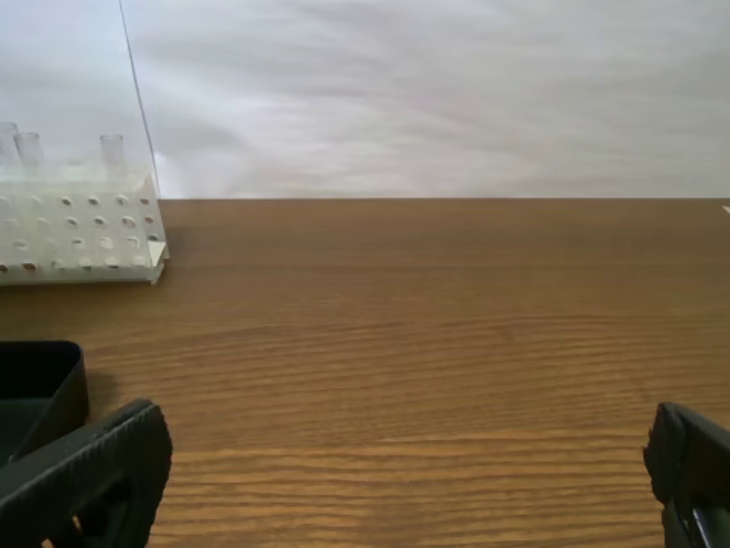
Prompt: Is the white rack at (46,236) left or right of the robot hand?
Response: left

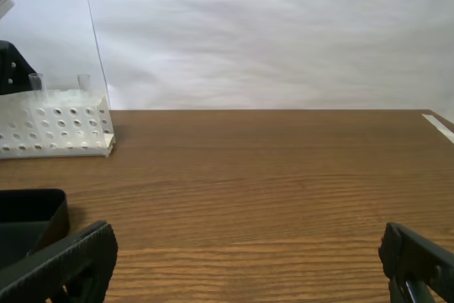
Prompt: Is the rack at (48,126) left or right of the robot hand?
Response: left

